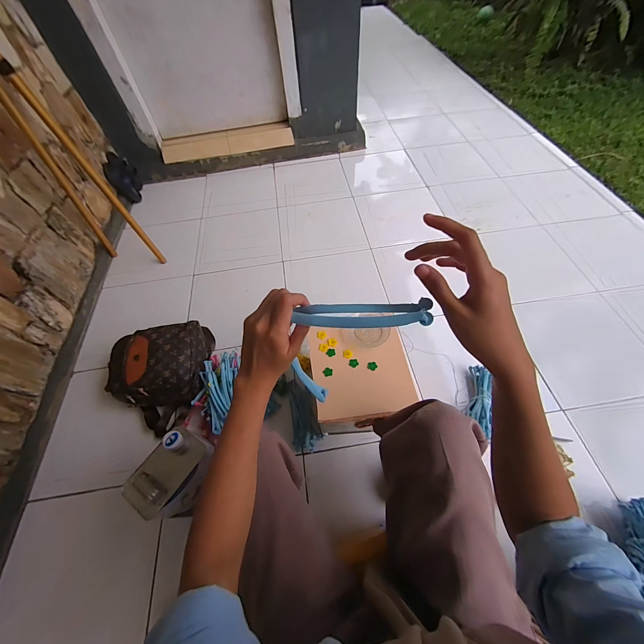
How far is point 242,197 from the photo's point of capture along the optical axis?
1.48 meters

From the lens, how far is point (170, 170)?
1565mm

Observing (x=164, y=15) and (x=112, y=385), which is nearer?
(x=112, y=385)

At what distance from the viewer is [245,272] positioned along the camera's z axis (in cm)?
122.2

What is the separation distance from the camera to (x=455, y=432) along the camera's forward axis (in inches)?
17.34

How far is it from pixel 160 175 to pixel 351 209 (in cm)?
107.3

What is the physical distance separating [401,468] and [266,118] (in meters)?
1.78

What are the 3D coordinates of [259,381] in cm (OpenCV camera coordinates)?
(-7.3, 7.0, 33.2)

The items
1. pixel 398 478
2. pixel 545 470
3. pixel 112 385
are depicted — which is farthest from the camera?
pixel 112 385

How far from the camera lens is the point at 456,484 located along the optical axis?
1.353 ft

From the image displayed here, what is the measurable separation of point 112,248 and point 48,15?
0.89 m

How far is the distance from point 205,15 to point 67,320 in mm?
1399

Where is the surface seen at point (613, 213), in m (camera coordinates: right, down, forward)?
(1.276, -0.473, 1.250)

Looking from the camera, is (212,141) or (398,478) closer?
(398,478)

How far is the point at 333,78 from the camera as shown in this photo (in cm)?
139.0

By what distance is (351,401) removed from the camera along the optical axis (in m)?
0.66

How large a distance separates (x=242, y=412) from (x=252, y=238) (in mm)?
1132

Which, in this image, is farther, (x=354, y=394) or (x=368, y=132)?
(x=368, y=132)

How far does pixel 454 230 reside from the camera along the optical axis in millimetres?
241

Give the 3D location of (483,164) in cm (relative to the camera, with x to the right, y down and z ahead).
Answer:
(83.2, -81.1, 147.2)

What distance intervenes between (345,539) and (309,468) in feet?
0.62

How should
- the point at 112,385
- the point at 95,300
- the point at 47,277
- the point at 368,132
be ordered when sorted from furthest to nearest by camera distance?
the point at 368,132, the point at 95,300, the point at 47,277, the point at 112,385

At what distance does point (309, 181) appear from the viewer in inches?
57.63
